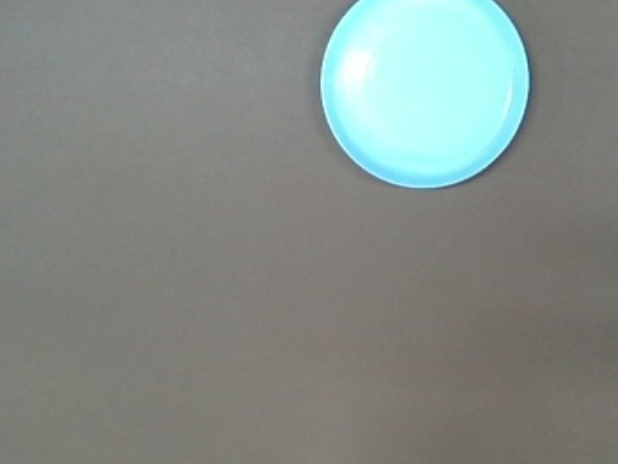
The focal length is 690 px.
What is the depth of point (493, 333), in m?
0.667
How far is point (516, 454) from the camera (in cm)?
68.8
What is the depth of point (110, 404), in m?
0.708
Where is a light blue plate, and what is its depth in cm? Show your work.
Pixel: (427, 82)
Opposite edges: (321, 81), (528, 81)
Size in the image = 528 - 321 = 207 px
Physical size ≈ 18.5 cm
Distance from the camera = focal length * physical size / size in the image = 690 * 18.5 / 207 = 61.7 cm
